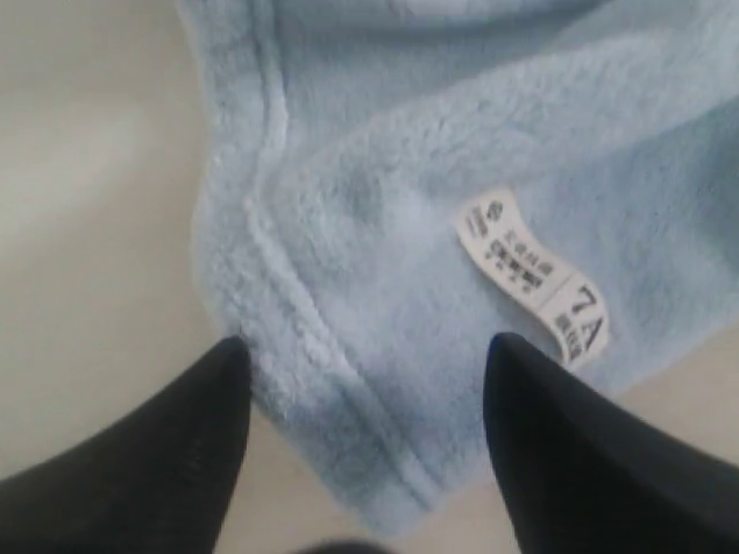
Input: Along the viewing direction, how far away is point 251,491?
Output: 18.4 centimetres.
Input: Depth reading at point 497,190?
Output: Depth: 16.5 centimetres.
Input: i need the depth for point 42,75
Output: I'd say 15.6 centimetres.
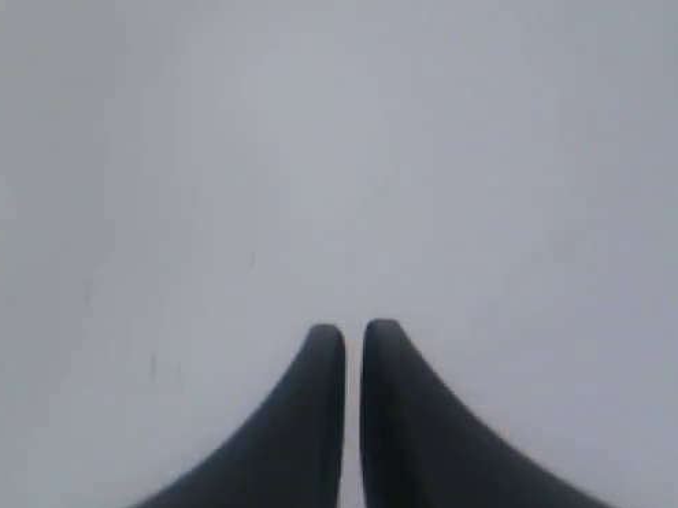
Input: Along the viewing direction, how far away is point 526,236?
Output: 29.7 centimetres.
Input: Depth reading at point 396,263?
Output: Depth: 30.6 centimetres.
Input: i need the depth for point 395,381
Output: I'd say 9.5 centimetres.
